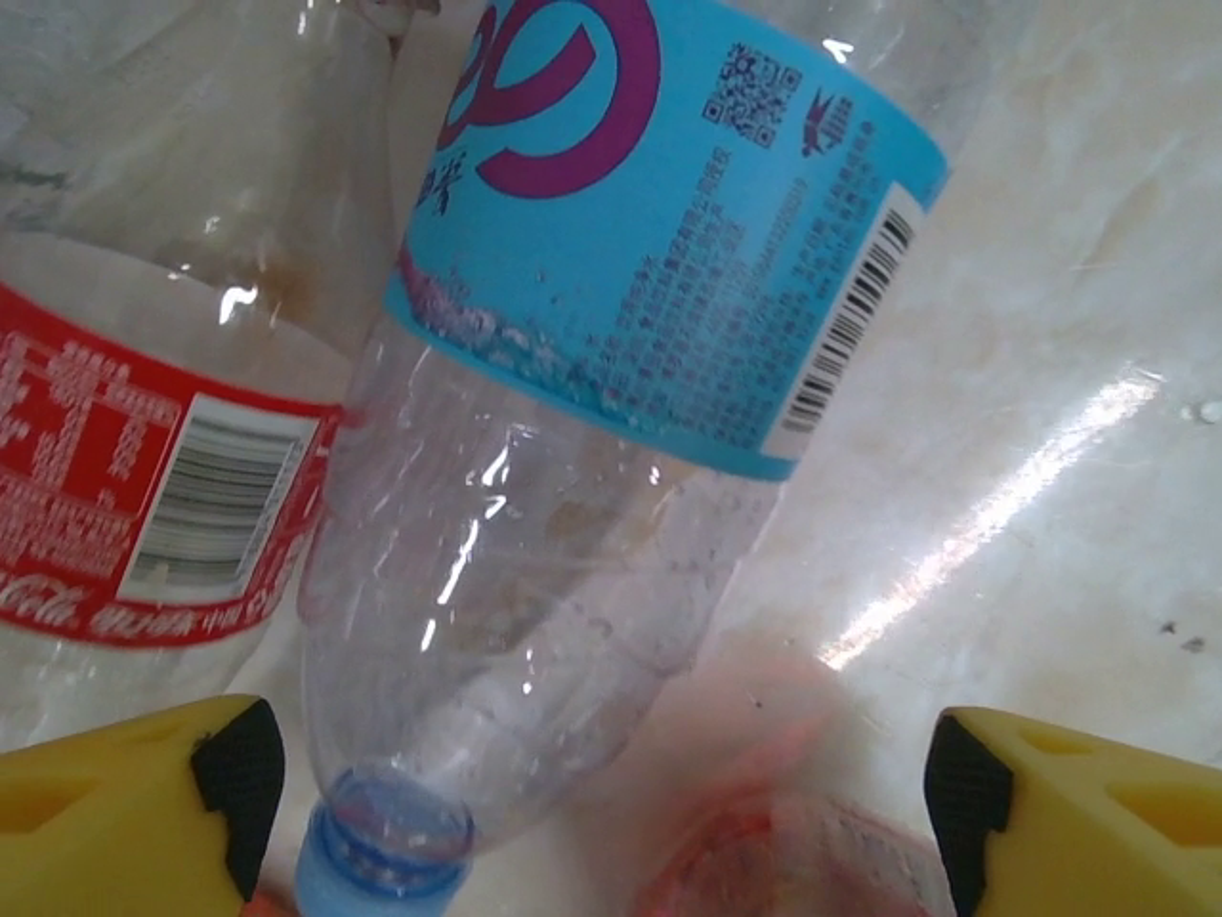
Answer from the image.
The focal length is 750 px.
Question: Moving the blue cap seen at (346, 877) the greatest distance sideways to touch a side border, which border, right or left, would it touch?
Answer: right

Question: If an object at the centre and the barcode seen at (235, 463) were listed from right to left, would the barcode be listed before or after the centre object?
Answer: after

